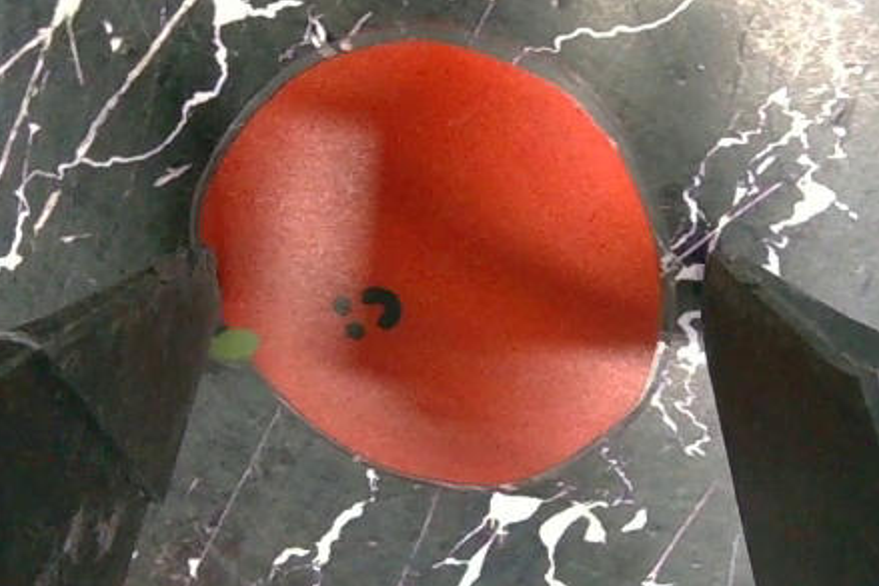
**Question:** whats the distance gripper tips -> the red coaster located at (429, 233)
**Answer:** ~0.7 centimeters

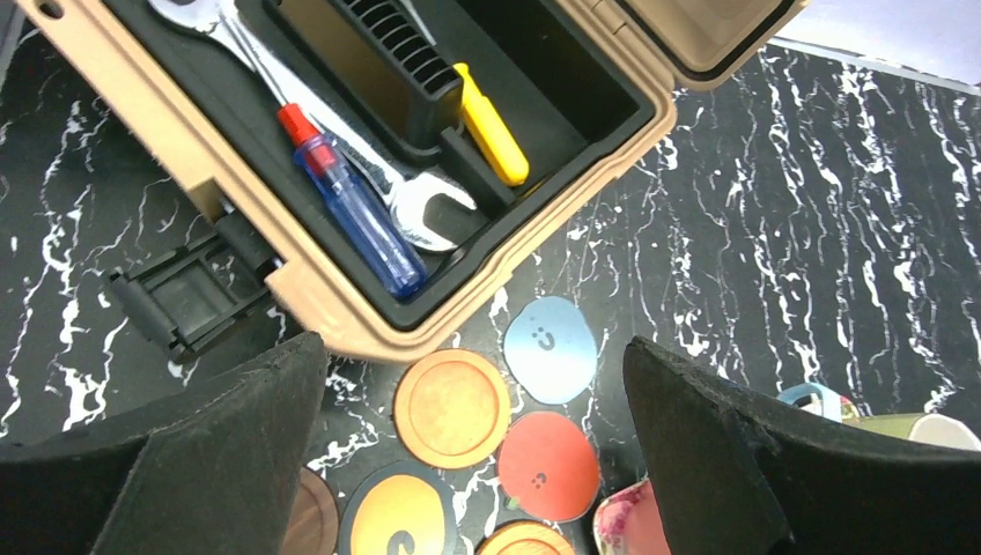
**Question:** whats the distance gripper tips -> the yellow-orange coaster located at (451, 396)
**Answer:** ~24.4 centimeters

